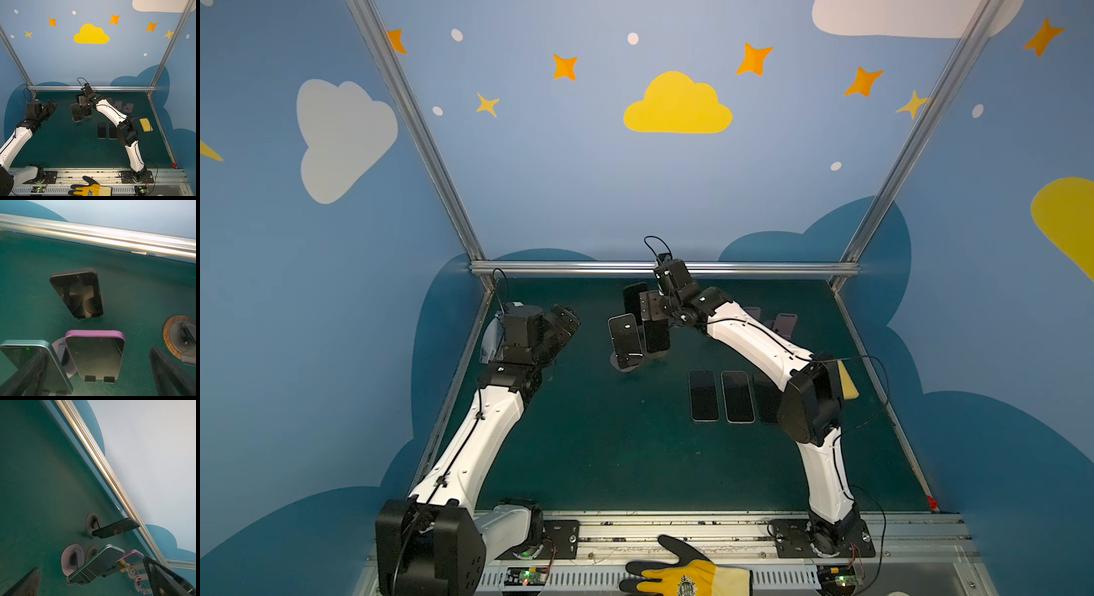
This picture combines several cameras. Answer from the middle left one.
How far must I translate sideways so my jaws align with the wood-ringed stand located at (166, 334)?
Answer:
16.4 centimetres right
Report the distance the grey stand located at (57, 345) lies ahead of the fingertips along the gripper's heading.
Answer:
12.6 centimetres
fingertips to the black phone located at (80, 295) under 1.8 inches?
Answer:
No
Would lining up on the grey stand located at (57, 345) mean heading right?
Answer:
No
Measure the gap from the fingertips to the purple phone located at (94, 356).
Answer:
6.4 centimetres
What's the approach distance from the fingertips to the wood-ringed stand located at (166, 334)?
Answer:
12.1 centimetres
